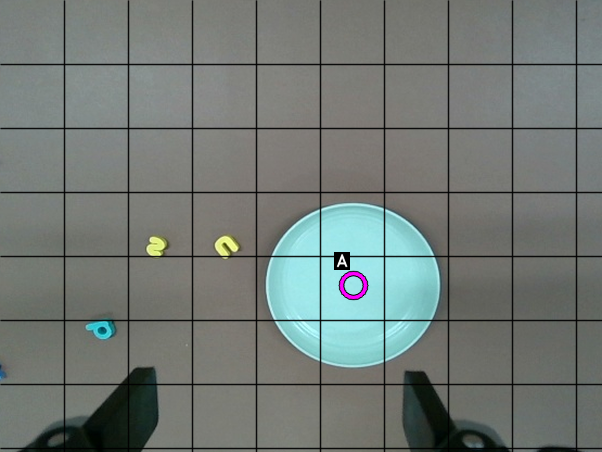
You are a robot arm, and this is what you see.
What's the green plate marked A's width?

0.198 meters.

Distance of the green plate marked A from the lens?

0.500 meters.

